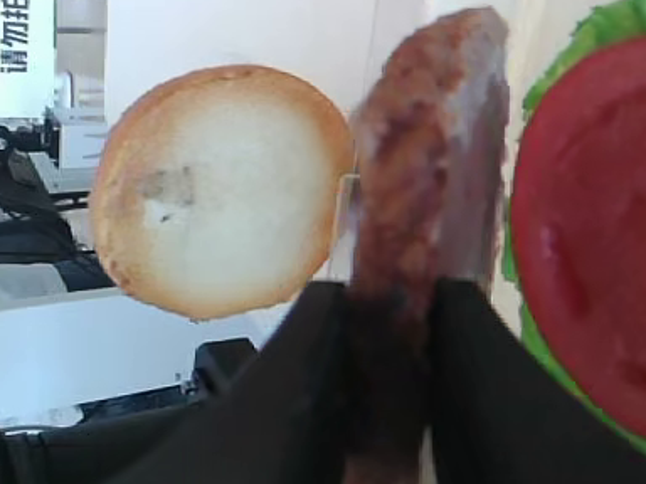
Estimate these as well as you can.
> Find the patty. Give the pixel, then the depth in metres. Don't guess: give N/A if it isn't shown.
column 429, row 158, 0.107 m
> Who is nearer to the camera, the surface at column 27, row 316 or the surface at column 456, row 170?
surface at column 456, row 170
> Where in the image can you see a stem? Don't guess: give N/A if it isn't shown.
N/A
